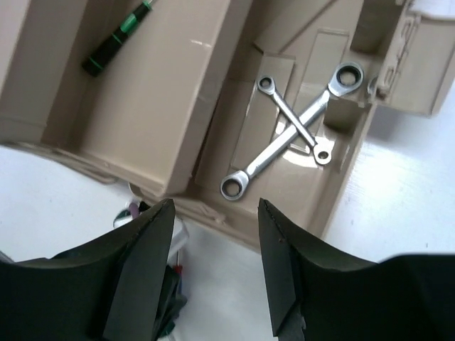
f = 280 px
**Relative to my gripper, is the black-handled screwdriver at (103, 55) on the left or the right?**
left

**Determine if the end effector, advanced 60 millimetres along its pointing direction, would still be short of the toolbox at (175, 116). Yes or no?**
yes

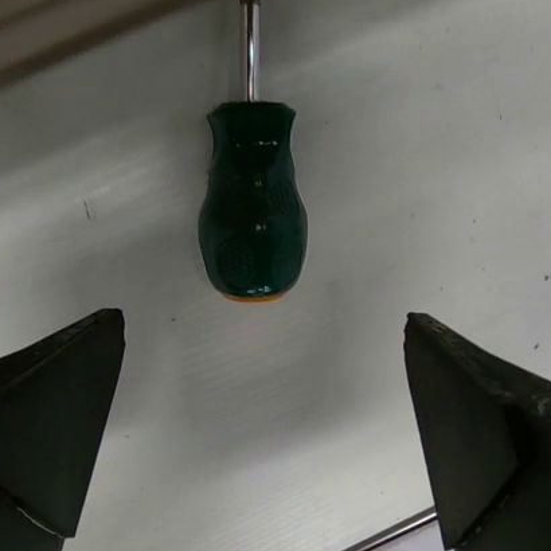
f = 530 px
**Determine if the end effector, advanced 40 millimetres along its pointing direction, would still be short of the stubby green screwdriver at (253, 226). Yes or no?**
no

